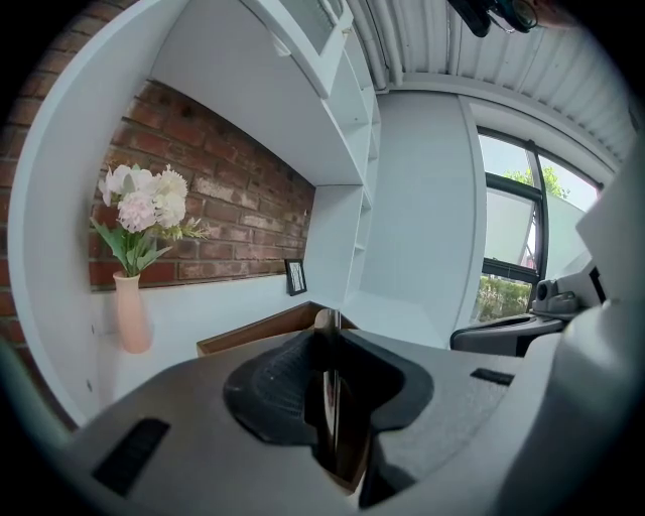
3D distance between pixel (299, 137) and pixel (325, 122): 9.8 cm
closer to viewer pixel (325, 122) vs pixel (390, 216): Pixel (325, 122)
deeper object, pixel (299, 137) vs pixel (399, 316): Pixel (399, 316)
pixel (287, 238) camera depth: 70.2 cm
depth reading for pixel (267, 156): 49.3 cm
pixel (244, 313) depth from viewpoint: 43.1 cm
